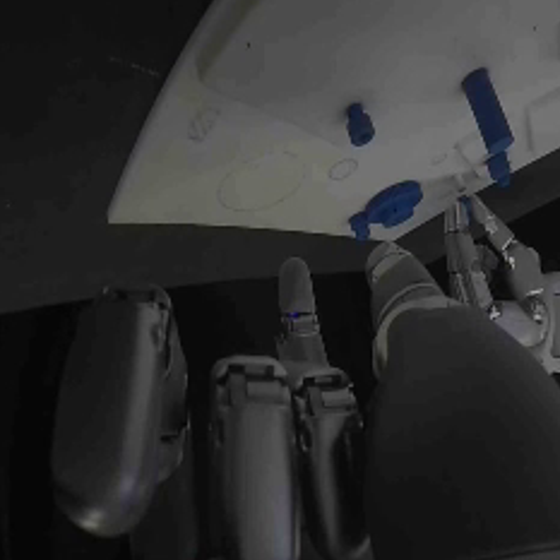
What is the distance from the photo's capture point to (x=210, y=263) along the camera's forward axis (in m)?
0.32

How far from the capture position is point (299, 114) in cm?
15.0

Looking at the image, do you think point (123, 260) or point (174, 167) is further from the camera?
point (123, 260)

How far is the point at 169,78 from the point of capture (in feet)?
0.43

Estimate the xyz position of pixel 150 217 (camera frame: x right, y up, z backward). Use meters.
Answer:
(-0.085, 0.033, -0.208)

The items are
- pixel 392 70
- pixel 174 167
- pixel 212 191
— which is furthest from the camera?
pixel 212 191

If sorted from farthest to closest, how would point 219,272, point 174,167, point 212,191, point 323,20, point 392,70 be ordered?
point 219,272, point 212,191, point 174,167, point 392,70, point 323,20

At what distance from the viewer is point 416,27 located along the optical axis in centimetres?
11.5

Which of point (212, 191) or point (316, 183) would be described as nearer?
point (212, 191)

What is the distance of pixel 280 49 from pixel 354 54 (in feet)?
0.11

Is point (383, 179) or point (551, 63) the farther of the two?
point (383, 179)

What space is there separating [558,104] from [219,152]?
0.26 meters

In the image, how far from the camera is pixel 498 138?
136 millimetres

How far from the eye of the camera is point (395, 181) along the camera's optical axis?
0.919ft

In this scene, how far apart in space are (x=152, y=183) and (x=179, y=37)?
0.251 feet

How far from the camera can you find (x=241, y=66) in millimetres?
116

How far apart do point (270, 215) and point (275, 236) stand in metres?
0.05

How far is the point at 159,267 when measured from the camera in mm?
283

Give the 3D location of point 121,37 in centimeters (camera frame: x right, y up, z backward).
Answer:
(-6.3, 7.3, -10.9)

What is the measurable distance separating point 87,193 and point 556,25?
0.913ft

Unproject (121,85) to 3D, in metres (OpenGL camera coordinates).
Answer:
(-0.070, 0.066, -0.127)

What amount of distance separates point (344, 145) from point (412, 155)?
0.09m

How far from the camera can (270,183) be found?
226 mm
